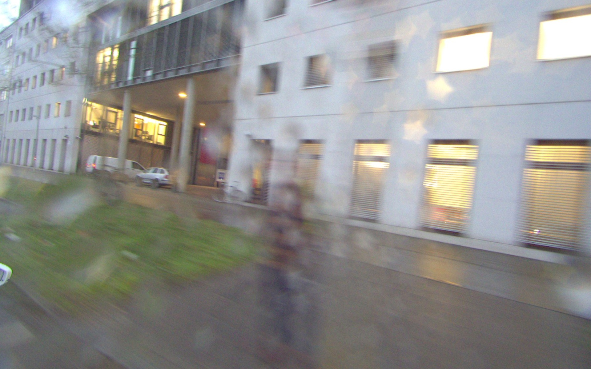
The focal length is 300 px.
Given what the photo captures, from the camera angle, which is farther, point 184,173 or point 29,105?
point 29,105

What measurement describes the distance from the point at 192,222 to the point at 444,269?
5.97m

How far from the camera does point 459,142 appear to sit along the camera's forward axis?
32.0 feet

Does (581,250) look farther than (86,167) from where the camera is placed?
No

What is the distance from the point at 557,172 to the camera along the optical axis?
336 inches

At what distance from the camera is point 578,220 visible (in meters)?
8.26

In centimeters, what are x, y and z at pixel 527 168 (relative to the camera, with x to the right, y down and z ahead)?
(646, -67, 852)

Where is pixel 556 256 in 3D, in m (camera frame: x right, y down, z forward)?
(6.90, 1.63, 8.08)

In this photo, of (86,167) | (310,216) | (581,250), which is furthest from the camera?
(86,167)

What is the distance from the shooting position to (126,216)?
7.82m

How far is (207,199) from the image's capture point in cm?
1520

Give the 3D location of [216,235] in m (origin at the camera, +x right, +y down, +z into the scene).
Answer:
(-1.77, 0.90, 6.71)

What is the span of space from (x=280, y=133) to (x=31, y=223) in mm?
9316

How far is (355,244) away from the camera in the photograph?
310 inches

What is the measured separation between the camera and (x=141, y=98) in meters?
26.3

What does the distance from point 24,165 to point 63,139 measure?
11204 mm

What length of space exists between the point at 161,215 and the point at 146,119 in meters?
30.7

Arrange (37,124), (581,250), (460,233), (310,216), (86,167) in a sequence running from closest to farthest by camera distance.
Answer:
(310,216) → (581,250) → (460,233) → (86,167) → (37,124)

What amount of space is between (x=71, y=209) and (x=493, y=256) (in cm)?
1154

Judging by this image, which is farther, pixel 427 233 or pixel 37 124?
pixel 37 124

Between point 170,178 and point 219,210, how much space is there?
37.6ft

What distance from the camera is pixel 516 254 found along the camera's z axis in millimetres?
8562

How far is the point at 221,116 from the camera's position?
29451 millimetres
